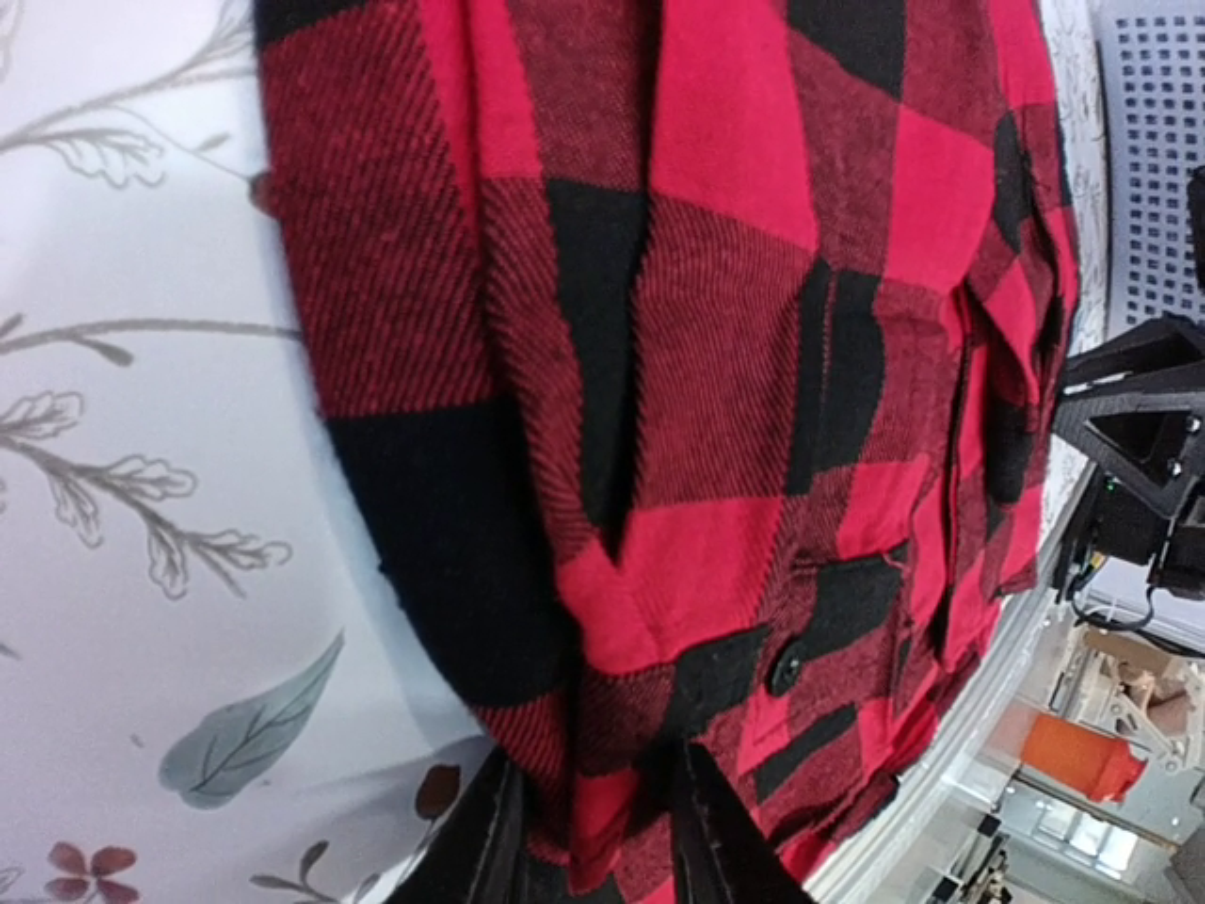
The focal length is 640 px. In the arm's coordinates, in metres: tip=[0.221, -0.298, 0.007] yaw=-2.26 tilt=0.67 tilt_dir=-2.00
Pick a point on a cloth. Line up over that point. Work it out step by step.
Cloth: pixel (684, 292)
Going straight down, the gripper lands at: (598, 768)
Offset right in the picture ≈ 0.010 m
Offset up in the picture ≈ 0.072 m
Picture right, in the arm's axes = (cos(yaw), sin(yaw)) = (cos(-2.26), sin(-2.26)) = (-0.636, -0.772)
Picture up, in the arm's axes = (-sin(yaw), cos(yaw)) = (0.772, -0.636)
Move = offset right × picture right + offset up × picture up = 0.010 × (-0.636, -0.772) + 0.072 × (0.772, -0.636) = (0.049, -0.054) m
Target = tip + move = (0.221, -0.298) + (0.049, -0.054) = (0.270, -0.352) m
Distance to move = √(0.049² + (-0.054)²) = 0.073 m
Lined up before moving (within 0.02 m)? 0.073 ≥ 0.02, so no
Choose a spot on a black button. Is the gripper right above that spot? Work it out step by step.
Black button: pixel (787, 667)
Going straight down, the gripper lands at: (598, 768)
Offset right in the picture ≈ 0.042 m
Offset up in the picture ≈ 0.002 m
Picture right, in the arm's axes = (cos(yaw), sin(yaw)) = (cos(-2.26), sin(-2.26)) = (-0.636, -0.772)
Picture up, in the arm's axes = (-sin(yaw), cos(yaw)) = (0.772, -0.636)
Move = offset right × picture right + offset up × picture up = 0.042 × (-0.636, -0.772) + 0.002 × (0.772, -0.636) = (-0.025, -0.034) m
Target = tip + move = (0.221, -0.298) + (-0.025, -0.034) = (0.196, -0.332) m
Distance to move = √((-0.025)² + (-0.034)²) = 0.042 m
Lined up (within 0.02 m)? 0.042 ≥ 0.02, so no
